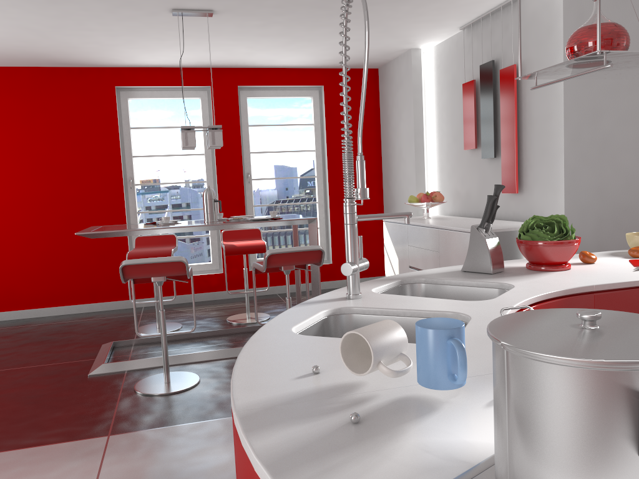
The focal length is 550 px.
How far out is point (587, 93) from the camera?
336 centimetres

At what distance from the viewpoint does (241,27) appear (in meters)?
4.68

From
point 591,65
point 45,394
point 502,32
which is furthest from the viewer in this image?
point 502,32

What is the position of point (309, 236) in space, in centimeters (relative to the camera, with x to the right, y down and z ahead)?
(-7, -3, 425)

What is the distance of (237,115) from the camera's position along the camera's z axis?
20.5 ft

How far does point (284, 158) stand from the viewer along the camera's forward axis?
21.5 ft

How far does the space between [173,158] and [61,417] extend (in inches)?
143

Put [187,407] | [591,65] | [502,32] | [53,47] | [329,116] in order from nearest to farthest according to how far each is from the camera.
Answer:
[591,65]
[187,407]
[502,32]
[53,47]
[329,116]

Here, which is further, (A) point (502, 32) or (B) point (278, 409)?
(A) point (502, 32)

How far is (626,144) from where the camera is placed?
310 cm

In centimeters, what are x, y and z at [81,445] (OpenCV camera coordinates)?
(-120, 103, 278)

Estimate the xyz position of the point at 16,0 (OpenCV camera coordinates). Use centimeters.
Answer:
(-207, -163, 378)

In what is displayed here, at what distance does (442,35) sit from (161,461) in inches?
174

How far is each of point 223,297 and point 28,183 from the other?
7.77 ft

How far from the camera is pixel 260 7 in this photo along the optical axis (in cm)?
417

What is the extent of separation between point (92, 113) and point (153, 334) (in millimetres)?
3173

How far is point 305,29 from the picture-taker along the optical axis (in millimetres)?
4810

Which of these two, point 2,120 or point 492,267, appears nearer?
point 492,267

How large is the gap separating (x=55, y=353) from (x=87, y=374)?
0.75m

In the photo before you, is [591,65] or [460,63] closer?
[591,65]

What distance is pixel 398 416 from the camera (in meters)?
0.84

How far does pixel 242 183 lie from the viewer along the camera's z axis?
6.31 m

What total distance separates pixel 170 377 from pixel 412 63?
12.9 feet
